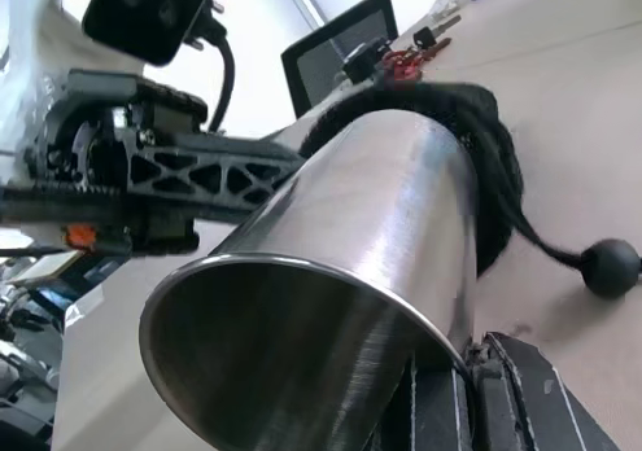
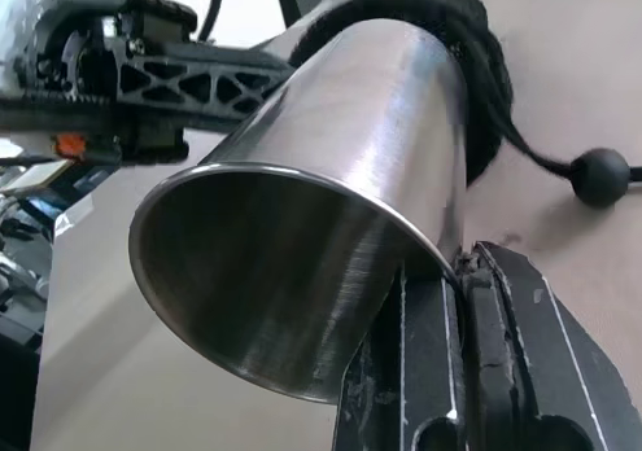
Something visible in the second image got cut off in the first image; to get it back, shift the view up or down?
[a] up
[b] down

b

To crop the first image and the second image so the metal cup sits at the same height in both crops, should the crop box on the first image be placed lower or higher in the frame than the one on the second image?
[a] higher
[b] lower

b

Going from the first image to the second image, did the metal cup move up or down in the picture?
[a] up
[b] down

a

